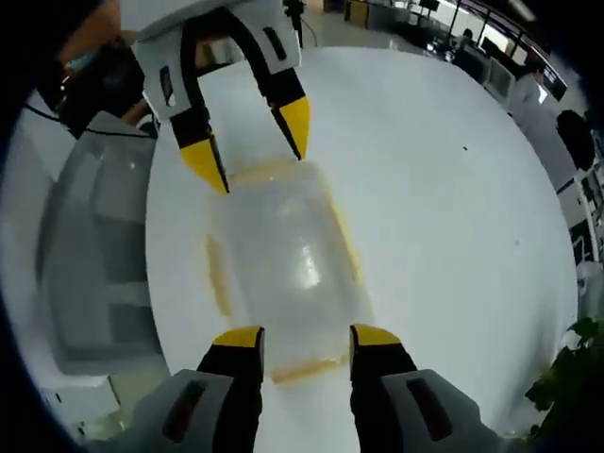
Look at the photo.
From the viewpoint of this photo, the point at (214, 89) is 35.0 cm away.
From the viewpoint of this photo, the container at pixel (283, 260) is 21.8 cm away.
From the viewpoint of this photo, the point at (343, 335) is 18.9 cm away.
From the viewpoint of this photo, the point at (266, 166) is 25.9 cm away.
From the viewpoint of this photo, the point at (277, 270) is 21.5 cm away.
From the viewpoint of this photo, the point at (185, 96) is 8.1 cm away.
